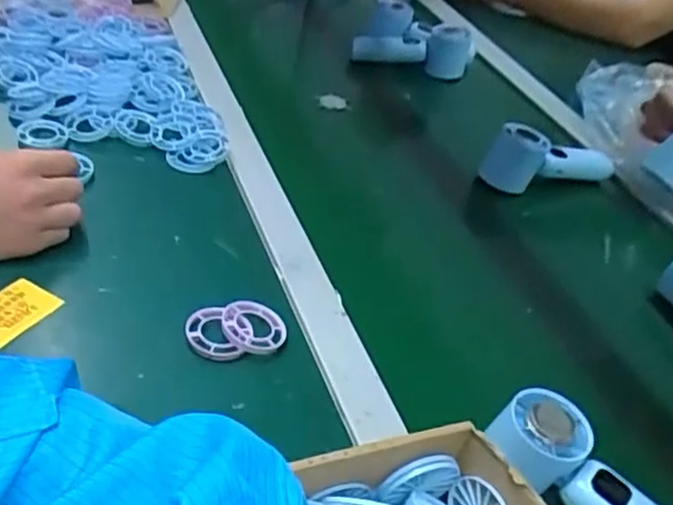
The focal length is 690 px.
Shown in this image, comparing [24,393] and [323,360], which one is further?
[323,360]

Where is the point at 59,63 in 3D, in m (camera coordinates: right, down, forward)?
(-0.311, -0.211, 0.765)

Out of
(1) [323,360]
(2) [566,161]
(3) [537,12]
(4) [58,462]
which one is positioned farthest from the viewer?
(3) [537,12]

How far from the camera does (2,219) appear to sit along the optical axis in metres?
0.509

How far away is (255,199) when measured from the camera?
0.672 meters

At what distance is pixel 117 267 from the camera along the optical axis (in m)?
0.564

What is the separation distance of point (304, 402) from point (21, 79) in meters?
0.483

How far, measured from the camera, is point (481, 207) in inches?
33.69

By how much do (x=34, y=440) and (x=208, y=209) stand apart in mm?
407

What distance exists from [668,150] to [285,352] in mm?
537

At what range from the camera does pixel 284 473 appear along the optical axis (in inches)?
11.31

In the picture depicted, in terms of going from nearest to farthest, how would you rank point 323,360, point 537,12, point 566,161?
point 323,360 → point 566,161 → point 537,12

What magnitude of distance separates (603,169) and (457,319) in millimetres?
231

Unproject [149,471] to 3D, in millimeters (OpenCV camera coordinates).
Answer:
(-73, 86, 258)

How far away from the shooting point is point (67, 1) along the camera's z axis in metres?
0.878

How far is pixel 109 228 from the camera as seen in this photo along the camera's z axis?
59.5 centimetres

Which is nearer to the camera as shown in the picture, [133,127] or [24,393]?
[24,393]

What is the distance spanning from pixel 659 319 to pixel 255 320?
376 millimetres

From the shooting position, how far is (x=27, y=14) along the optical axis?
82.9 cm

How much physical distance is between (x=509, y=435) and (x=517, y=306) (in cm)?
42.0

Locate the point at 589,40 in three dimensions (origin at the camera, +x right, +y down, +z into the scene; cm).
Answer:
(39.2, -33.1, 124.0)

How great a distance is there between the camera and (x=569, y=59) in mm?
1253

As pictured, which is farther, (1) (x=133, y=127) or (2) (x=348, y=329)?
(1) (x=133, y=127)
